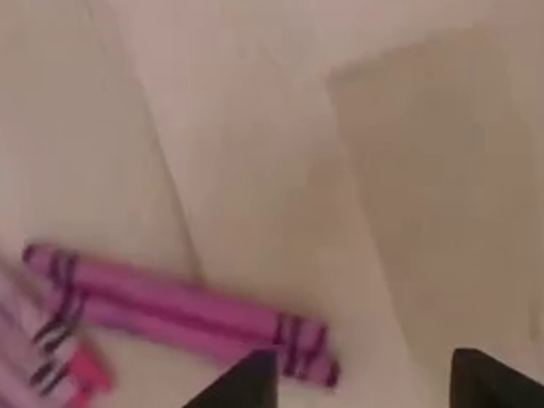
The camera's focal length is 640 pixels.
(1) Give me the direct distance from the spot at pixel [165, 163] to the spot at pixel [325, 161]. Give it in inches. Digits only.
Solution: 1.7
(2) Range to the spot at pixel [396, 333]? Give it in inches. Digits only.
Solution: 6.7
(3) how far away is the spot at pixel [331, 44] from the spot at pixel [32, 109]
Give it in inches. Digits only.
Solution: 3.1
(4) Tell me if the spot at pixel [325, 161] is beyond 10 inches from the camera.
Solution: no
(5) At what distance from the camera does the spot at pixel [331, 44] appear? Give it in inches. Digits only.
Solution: 6.6
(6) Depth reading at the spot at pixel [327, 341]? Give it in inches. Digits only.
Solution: 6.7
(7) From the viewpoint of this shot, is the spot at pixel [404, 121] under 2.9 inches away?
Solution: no
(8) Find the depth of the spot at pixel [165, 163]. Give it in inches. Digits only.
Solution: 6.8
